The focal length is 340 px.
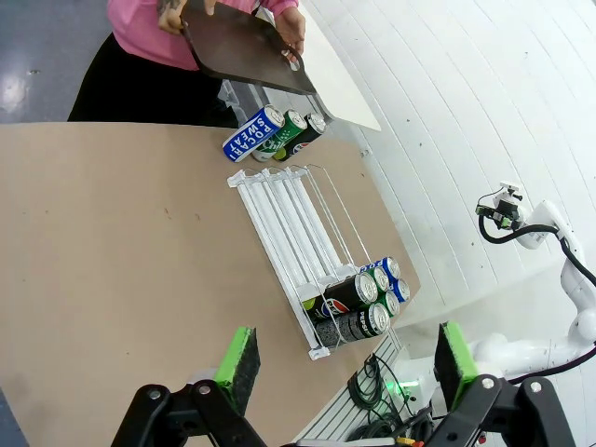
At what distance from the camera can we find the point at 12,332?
264mm

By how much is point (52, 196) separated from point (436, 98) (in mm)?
2044

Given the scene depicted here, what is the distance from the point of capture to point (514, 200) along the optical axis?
882 mm

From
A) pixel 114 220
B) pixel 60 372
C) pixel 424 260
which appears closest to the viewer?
pixel 60 372

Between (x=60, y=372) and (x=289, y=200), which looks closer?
(x=60, y=372)

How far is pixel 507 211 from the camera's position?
0.879 m

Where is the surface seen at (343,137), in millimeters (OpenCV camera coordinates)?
(326, -618, 2260)

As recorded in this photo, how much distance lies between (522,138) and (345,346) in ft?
5.383

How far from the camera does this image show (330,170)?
96.8 centimetres

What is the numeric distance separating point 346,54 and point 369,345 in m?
2.009

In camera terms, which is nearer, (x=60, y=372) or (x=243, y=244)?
(x=60, y=372)

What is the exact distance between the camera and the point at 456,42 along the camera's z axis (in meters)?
1.682

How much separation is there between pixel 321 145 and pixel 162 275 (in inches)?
26.92

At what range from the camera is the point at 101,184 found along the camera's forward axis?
0.427m

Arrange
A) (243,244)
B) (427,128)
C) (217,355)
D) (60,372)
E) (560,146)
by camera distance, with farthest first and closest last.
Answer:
1. (427,128)
2. (560,146)
3. (243,244)
4. (217,355)
5. (60,372)

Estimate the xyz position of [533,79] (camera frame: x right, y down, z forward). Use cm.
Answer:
(135.6, -84.2, 145.5)

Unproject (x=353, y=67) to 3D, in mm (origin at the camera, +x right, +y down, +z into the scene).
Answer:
(394, -1090, 2113)

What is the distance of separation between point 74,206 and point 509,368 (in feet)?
3.436

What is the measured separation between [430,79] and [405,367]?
1.677m

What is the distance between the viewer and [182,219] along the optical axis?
0.518 metres

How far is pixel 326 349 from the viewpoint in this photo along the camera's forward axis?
0.594m

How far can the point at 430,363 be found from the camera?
3.180 feet
